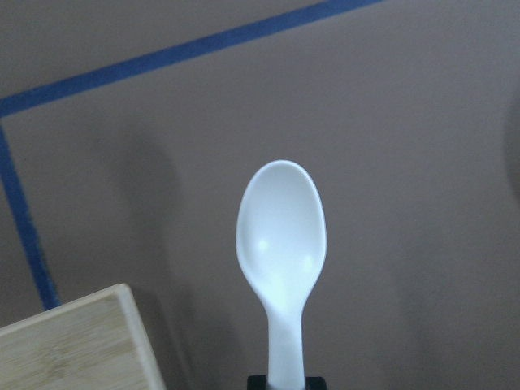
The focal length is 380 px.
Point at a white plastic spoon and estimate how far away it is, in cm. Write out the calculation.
Location: (280, 223)
Opposite edges: (244, 275), (318, 275)
Size in the image = 318 - 244 = 74 px
Physical size ≈ 2.9 cm
Depth = focal length * physical size / size in the image = 380 * 2.9 / 74 = 14.9 cm
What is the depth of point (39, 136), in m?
0.226
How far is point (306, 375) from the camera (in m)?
0.240
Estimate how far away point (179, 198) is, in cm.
23.4
